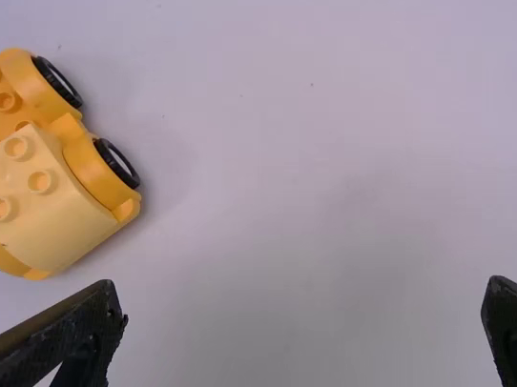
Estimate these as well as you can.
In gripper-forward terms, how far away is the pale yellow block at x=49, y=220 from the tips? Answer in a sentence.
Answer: Measured along the approach axis, the fingertips are short of the pale yellow block at x=49, y=220 by 0.044m.
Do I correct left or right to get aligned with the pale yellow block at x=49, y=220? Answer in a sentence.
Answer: The pale yellow block at x=49, y=220 is positioned to the gripper's left.
